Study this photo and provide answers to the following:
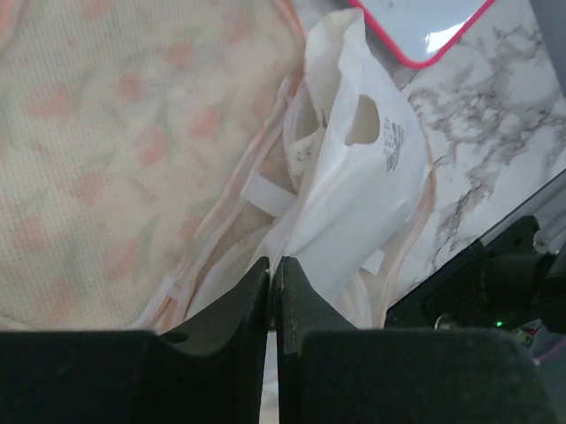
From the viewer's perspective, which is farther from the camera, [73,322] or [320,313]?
[73,322]

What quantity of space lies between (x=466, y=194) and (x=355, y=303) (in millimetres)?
192

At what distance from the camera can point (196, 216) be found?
29.0 cm

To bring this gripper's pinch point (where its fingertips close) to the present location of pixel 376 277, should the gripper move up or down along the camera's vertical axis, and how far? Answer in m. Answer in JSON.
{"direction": "down", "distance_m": 0.039}

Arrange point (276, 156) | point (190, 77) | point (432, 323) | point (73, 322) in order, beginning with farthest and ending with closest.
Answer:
point (432, 323) → point (276, 156) → point (190, 77) → point (73, 322)

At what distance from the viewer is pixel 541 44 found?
19.13 inches

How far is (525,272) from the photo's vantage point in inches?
13.84

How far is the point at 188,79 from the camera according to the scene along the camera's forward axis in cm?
29.4

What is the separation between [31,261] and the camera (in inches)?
9.54

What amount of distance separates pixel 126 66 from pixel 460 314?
376 millimetres

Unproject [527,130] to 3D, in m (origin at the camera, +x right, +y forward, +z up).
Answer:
(0.301, 0.461, 0.101)

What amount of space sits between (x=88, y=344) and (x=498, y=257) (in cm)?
43.4

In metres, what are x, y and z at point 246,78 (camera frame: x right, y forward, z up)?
(-0.030, 0.314, 0.109)

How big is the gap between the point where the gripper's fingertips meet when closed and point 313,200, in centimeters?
2.9

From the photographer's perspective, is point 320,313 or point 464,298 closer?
point 320,313

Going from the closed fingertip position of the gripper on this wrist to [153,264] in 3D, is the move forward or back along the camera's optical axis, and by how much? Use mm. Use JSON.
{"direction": "forward", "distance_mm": 125}

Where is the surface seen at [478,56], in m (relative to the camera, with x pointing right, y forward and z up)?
(0.226, 0.434, 0.180)

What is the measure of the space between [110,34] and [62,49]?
34 millimetres

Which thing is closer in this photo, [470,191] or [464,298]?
[464,298]

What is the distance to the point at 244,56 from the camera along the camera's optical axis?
312 millimetres

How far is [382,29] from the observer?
1.112 ft

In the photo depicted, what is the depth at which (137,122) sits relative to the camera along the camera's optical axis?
0.909 feet

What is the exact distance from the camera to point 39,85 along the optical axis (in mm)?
255

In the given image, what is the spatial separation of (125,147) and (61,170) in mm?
43

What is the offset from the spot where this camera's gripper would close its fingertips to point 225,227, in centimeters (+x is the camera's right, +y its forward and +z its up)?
(-4.2, 14.9, 0.8)

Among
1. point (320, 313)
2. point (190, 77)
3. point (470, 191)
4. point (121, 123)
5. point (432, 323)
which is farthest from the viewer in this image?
point (470, 191)

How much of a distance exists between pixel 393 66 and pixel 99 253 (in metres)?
0.31
